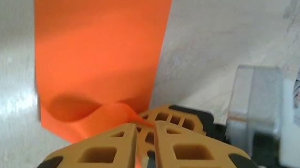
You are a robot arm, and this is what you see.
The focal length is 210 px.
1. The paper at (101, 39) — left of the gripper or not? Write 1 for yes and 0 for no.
1
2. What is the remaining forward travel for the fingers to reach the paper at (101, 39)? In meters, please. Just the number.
0.07
